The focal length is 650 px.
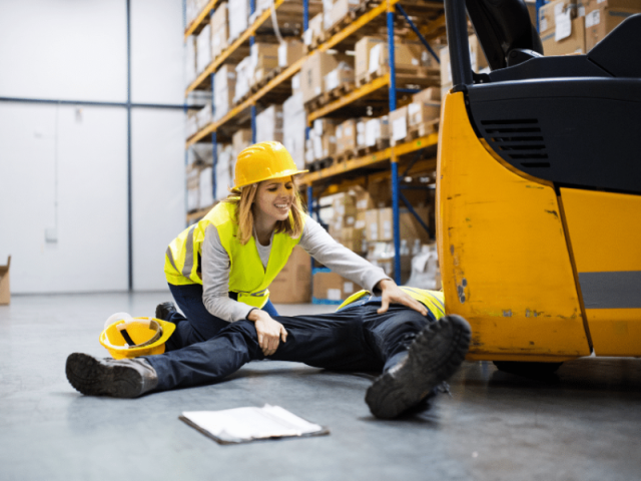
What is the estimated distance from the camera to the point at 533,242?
210cm

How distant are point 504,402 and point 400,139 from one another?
4378 millimetres

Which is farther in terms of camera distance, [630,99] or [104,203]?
[104,203]

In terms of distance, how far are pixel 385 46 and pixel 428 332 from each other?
5159mm

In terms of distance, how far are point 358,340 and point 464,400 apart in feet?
2.16

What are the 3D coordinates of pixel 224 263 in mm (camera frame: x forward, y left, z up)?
(2824, 417, -98)

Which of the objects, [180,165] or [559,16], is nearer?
[559,16]

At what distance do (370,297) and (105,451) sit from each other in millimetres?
1544

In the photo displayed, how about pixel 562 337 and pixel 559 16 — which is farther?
pixel 559 16

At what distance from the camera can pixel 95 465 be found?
1.52m

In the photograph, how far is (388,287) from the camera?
2.64 m

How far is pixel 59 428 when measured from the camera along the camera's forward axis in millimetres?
1879

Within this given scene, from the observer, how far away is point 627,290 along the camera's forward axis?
201 centimetres

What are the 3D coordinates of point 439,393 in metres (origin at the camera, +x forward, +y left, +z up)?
(2.30, -0.42, -0.54)

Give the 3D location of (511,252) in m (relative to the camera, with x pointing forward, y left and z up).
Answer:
(2.12, -0.63, -0.04)

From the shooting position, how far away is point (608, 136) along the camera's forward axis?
2027 millimetres

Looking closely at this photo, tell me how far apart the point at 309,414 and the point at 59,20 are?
13.7 m

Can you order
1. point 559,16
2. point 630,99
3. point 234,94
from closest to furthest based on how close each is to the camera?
point 630,99, point 559,16, point 234,94

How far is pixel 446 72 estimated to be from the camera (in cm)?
552

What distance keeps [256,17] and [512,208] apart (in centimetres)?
798

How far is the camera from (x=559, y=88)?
6.81 feet

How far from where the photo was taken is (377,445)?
1.67 metres

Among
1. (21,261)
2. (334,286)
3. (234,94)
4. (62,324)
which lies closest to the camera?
(62,324)
